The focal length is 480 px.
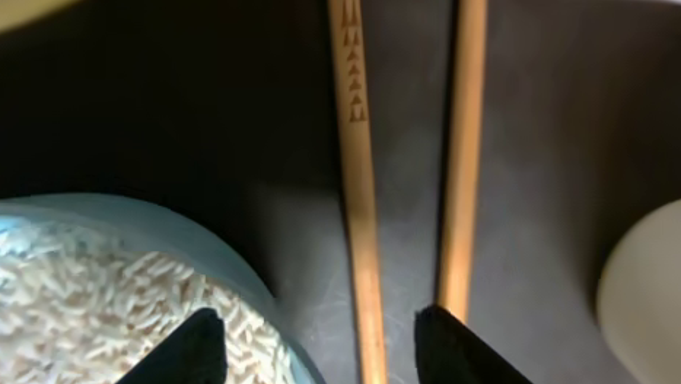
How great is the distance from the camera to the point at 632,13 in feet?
0.409

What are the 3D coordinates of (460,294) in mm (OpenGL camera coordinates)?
(32, -27, -132)

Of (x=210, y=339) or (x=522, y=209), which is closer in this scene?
(x=210, y=339)

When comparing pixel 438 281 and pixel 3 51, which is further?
pixel 438 281

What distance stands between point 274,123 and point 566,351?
114 millimetres

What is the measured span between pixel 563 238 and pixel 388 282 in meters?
0.053

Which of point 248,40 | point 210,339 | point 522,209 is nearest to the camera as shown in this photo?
point 210,339

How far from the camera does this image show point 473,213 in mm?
129

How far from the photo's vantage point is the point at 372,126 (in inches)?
4.82

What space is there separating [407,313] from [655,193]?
79mm

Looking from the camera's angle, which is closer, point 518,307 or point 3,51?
point 3,51

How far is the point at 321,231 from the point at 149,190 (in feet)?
0.149

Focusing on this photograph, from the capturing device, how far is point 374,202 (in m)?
0.125

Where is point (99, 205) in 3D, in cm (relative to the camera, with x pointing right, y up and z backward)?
(-5.8, -0.3, -11.1)

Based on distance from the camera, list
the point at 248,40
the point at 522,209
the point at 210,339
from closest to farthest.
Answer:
the point at 210,339
the point at 248,40
the point at 522,209

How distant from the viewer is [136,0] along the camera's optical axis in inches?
4.11

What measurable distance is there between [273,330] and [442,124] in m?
0.070

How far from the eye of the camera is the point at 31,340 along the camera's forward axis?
0.386ft

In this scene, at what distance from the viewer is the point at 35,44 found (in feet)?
0.339

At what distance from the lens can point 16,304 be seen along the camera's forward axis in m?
0.115

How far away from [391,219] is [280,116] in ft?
0.135

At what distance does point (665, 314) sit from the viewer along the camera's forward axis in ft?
0.395

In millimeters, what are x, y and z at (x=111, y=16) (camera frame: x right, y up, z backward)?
(-53, 41, -104)
